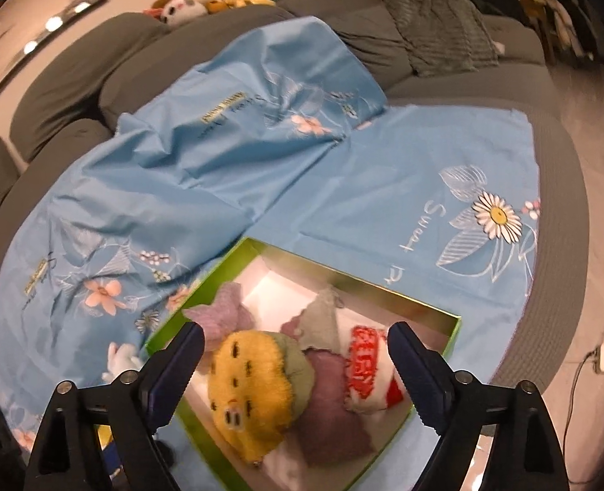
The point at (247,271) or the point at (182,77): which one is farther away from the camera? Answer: point at (182,77)
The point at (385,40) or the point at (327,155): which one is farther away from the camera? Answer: point at (385,40)
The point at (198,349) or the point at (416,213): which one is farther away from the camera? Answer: point at (416,213)
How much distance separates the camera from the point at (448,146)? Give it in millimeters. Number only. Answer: 371
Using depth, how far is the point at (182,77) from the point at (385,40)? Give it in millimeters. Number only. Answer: 739
